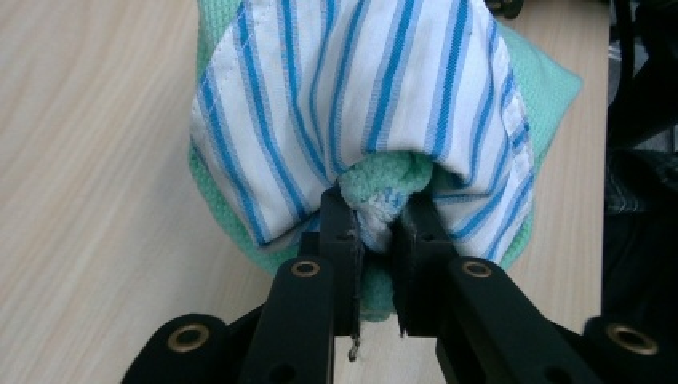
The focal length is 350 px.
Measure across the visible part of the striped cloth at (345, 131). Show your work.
Real size ≈ 8.5 cm
Endpoints: (192, 131), (526, 131)
Size in the image = 526 - 192 = 334 px
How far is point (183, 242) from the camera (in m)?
0.189
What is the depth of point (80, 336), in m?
0.169
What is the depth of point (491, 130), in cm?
8.1
